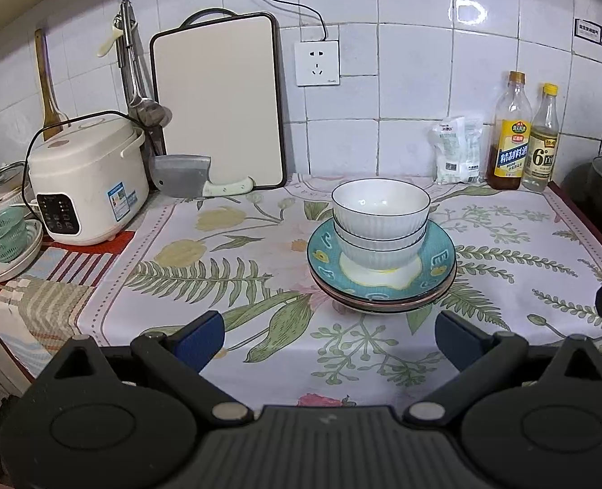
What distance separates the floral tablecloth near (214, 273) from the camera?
It's 509 mm away.

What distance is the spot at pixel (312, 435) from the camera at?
About 55 mm.

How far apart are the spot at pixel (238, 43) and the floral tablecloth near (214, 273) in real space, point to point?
The distance is about 443 mm.

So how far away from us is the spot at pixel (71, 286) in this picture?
Estimated at 507 mm.

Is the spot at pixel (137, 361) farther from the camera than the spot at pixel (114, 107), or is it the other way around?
That would be the spot at pixel (114, 107).

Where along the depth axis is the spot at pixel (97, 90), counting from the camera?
I'd say 659 mm.

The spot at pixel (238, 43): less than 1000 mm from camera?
yes

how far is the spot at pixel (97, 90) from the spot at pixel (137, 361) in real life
I'd say 843 mm.

